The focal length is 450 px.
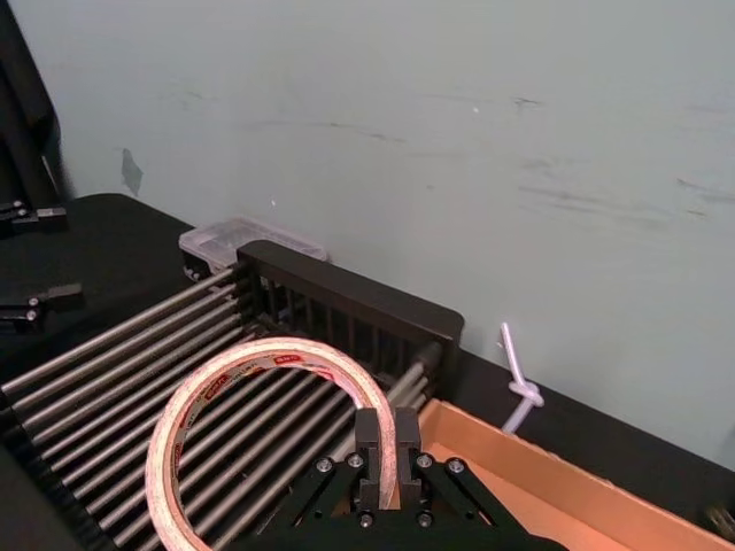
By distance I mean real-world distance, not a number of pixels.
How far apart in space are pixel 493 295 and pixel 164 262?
40.8 cm

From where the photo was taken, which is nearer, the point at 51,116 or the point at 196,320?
the point at 196,320

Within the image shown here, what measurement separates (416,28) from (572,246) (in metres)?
0.199

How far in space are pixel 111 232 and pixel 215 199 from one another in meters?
0.173

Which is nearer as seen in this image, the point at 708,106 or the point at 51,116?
the point at 708,106

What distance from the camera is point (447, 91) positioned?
34.0 centimetres

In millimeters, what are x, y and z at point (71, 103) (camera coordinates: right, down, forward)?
(-515, -308, 773)

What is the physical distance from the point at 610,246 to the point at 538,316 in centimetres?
8.3

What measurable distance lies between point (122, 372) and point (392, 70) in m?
0.313

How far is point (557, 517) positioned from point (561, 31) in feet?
0.994

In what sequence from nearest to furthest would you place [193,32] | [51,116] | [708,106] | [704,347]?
[708,106] → [704,347] → [193,32] → [51,116]

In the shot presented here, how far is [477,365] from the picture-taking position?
403 mm

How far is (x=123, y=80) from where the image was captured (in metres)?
0.634

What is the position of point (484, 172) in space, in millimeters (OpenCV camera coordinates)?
(88, -84, 347)

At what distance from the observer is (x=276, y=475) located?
0.303 m

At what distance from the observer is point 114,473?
292mm

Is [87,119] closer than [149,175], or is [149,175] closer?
[149,175]

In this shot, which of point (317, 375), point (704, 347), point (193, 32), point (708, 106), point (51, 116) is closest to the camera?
point (708, 106)

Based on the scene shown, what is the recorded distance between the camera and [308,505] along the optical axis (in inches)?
5.48

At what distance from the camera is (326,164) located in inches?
17.73

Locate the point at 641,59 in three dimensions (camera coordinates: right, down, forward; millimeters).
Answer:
(157, -129, 259)

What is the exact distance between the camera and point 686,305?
0.966ft

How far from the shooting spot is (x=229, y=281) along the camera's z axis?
0.402 meters
